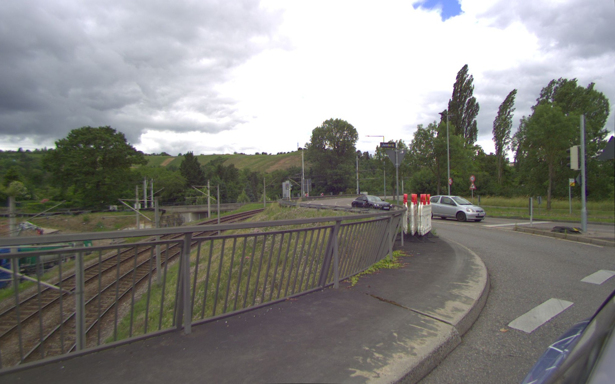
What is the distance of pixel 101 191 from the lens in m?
76.2

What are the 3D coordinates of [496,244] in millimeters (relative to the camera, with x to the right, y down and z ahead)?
(5647, 1584, 9282)

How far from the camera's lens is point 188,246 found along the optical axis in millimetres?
33840

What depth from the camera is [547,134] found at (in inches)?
1036

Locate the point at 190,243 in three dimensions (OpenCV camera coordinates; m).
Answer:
(-12.33, 5.77, 34.57)

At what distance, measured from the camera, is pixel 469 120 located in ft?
240

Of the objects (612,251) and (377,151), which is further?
(377,151)

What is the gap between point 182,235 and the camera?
38390 mm

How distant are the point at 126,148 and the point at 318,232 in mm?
76223

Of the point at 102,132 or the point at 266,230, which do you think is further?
the point at 102,132

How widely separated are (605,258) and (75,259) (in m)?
33.7

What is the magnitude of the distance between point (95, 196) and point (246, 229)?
68138 mm

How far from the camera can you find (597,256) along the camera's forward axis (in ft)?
25.2

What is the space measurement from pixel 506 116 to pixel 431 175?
49.6ft

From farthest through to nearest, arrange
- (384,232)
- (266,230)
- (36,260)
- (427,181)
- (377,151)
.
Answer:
(427,181) > (377,151) > (36,260) > (266,230) > (384,232)

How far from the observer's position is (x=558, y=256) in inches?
298

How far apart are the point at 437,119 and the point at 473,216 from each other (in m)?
22.7

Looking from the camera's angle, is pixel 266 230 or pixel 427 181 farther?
pixel 427 181

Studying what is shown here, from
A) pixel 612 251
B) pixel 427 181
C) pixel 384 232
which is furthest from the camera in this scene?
pixel 427 181

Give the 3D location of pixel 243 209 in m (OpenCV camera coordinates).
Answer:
(-11.52, 3.87, 61.03)

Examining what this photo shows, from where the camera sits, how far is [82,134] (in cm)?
7219

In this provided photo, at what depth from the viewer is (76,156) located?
6920 centimetres

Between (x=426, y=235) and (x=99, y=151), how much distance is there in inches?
3096
